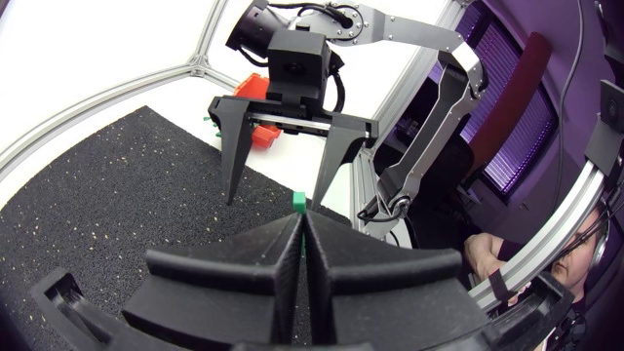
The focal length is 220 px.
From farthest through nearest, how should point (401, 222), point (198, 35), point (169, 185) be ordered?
point (198, 35)
point (401, 222)
point (169, 185)

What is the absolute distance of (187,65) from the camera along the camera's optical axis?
27.36 inches

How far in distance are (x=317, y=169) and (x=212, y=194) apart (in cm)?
33.3

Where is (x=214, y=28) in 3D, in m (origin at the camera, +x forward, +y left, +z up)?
(0.678, 0.333, 0.489)

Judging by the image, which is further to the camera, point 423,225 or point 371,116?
point 423,225

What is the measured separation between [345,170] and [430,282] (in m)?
0.683

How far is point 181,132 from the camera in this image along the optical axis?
0.453 m

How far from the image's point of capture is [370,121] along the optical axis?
19.6cm

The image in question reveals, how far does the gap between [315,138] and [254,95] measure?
26.2 cm

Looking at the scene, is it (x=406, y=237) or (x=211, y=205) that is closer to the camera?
(x=211, y=205)

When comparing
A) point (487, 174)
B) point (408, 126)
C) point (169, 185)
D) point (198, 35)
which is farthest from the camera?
point (487, 174)

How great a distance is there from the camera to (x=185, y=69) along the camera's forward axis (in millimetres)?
677

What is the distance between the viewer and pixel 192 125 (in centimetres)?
50.9

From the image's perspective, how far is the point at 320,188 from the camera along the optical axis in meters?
0.181

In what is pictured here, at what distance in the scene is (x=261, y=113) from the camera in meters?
0.200

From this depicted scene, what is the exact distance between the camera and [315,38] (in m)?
0.152

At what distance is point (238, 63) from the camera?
0.752 meters

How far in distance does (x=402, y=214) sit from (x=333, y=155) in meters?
0.306

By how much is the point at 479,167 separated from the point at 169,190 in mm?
2129

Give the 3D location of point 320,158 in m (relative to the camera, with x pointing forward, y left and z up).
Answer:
(0.685, -0.054, 0.002)

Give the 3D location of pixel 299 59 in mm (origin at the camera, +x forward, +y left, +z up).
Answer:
(155, 2, 75)

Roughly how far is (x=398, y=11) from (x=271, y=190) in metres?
0.690

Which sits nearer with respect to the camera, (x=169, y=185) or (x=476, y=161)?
(x=169, y=185)
